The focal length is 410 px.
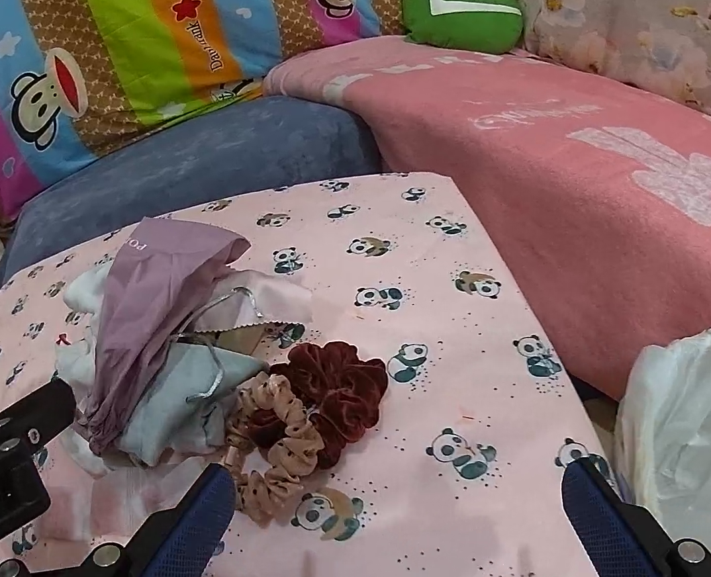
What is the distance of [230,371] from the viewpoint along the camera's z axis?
20.4 cm

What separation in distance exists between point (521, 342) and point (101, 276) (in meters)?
0.268

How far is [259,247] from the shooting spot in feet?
1.226

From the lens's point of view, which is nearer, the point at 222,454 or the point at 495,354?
the point at 222,454

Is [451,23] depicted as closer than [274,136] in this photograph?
No

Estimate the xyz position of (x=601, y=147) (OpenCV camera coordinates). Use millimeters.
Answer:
(278, -178, 399)

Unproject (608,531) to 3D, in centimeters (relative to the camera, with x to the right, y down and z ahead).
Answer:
(5.7, 5.3, 6.7)

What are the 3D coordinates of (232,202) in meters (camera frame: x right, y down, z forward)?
(-0.143, -0.103, 0.459)

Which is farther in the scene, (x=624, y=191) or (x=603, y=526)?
(x=624, y=191)

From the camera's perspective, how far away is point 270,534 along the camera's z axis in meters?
0.176

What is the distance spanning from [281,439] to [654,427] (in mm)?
204

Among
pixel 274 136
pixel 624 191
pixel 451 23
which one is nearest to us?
pixel 624 191

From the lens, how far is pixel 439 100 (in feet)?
1.831

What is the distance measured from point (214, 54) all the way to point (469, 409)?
0.966 meters

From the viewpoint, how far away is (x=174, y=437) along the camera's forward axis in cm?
19.3

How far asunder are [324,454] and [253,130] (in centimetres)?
69.4

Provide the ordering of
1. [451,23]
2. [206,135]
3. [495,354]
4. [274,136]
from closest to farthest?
[495,354], [274,136], [206,135], [451,23]

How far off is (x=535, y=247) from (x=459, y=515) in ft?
1.172

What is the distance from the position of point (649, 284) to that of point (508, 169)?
0.206m

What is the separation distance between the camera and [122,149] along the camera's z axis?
2.693 ft

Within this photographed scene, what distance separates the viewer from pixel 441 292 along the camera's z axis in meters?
0.299

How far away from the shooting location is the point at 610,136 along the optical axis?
0.439 metres

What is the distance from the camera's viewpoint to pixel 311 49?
96.6 centimetres
